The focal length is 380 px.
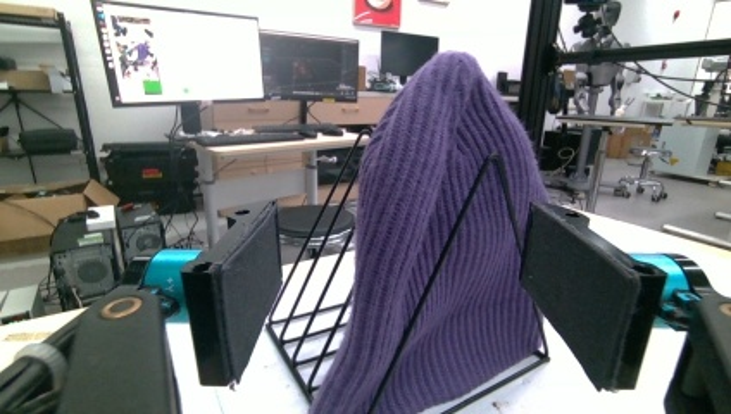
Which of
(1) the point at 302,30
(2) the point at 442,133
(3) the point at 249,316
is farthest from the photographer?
(1) the point at 302,30

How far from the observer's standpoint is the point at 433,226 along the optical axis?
23.0 centimetres

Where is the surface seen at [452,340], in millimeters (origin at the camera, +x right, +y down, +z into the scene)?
(65, 101, 282)

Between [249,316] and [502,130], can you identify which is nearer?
[249,316]

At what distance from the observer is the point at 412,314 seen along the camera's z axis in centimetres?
21.9

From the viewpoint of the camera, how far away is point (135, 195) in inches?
99.68

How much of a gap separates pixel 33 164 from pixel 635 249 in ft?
10.539

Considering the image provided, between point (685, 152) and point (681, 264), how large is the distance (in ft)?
17.760

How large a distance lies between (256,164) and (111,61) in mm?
795

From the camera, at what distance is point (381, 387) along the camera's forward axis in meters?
0.218

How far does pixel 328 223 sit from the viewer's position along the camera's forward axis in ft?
4.275

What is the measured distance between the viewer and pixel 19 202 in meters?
1.897

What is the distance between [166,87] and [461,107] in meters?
1.596

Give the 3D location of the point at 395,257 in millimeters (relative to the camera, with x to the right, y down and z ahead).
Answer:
(14, 25, 183)

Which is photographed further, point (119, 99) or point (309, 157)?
point (309, 157)

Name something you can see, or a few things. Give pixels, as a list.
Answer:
- wire stand [302,345]
- beanie [440,214]

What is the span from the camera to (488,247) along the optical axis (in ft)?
0.831

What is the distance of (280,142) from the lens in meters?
1.597
